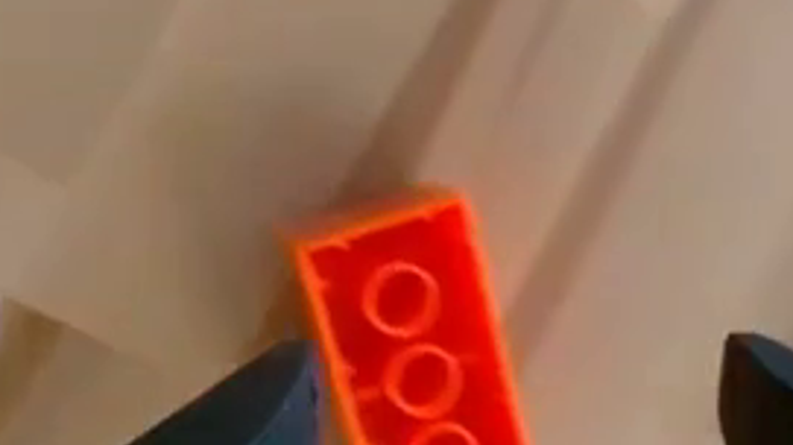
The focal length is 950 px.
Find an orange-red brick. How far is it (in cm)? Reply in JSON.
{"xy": [419, 411], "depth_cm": 17.4}
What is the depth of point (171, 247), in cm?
17.6
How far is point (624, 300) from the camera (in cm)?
21.0
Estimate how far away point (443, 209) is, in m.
0.170
